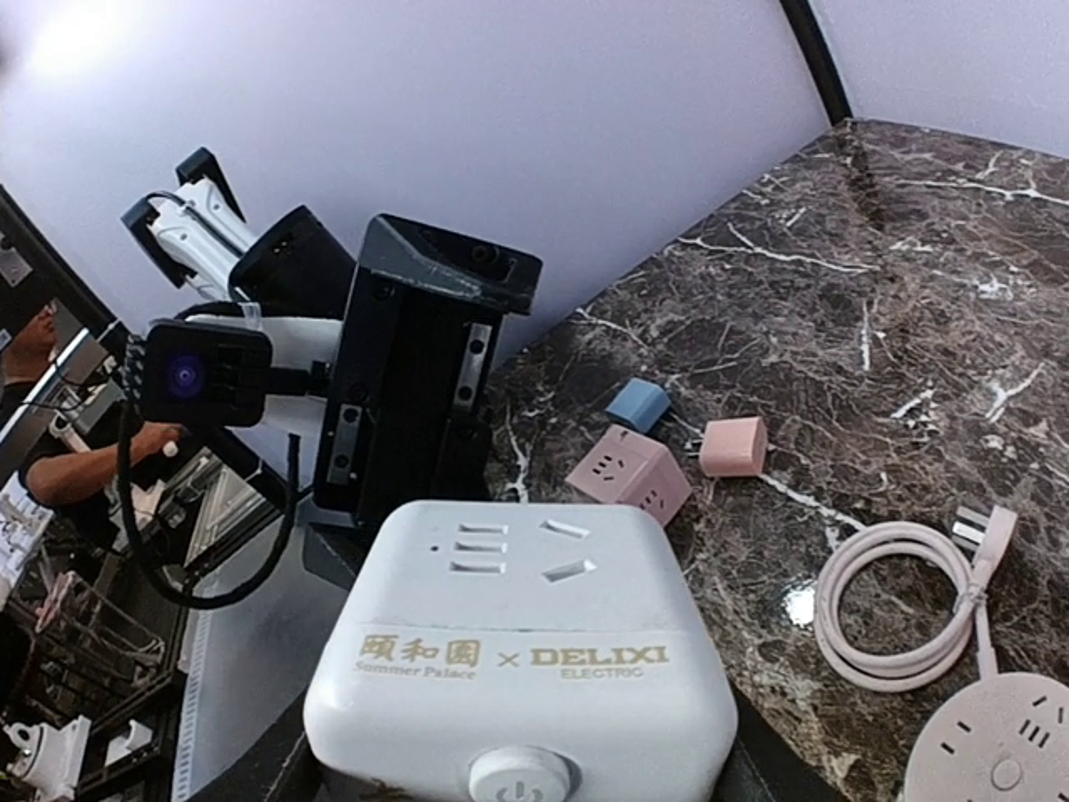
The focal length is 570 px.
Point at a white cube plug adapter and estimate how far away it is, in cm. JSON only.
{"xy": [521, 652], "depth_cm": 7.0}
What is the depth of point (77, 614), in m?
2.143
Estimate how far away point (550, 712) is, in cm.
6.3
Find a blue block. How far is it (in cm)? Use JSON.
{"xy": [640, 405], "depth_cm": 48.0}
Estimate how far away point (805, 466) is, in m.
0.372
